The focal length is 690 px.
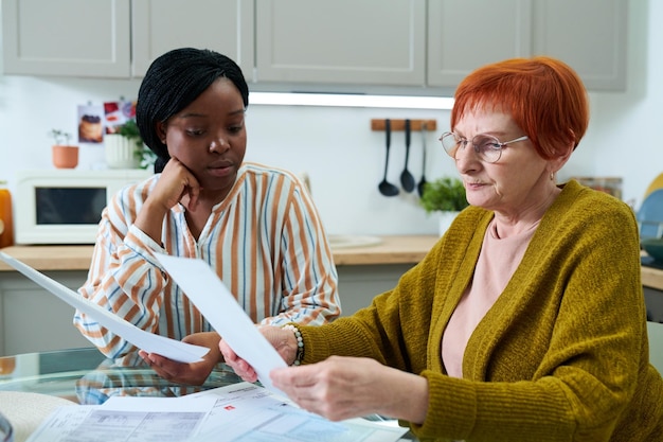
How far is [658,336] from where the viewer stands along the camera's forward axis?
50.6 inches

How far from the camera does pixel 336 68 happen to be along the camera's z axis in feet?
9.03

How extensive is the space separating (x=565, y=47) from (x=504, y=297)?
86.2 inches

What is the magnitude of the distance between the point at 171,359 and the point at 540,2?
236 centimetres

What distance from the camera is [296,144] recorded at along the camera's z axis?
10.1 feet

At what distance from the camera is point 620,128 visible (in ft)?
10.4

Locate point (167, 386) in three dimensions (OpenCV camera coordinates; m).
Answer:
(-0.29, 0.29, 1.20)

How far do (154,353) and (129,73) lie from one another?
1692 mm

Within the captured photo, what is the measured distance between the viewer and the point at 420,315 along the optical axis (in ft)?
4.13

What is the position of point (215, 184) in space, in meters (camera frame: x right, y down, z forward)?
(-0.25, -0.08, 1.49)

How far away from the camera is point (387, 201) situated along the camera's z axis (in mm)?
3176

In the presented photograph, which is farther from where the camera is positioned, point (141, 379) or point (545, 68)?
point (141, 379)

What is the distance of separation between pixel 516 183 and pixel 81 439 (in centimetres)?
73

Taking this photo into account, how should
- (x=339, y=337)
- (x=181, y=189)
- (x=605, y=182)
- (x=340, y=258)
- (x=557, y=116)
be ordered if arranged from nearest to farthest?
(x=557, y=116), (x=339, y=337), (x=181, y=189), (x=340, y=258), (x=605, y=182)

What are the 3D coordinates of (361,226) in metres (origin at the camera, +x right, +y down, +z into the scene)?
(0.14, 0.02, 3.16)

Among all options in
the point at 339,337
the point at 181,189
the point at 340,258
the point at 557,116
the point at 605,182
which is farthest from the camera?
the point at 605,182

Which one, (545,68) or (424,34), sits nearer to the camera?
(545,68)

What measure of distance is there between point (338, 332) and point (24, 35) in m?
1.97

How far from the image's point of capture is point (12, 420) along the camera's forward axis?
3.33ft

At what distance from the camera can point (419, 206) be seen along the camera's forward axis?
3207mm

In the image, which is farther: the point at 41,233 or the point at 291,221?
the point at 41,233

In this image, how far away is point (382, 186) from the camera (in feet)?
10.3

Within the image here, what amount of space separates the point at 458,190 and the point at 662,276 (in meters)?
0.93
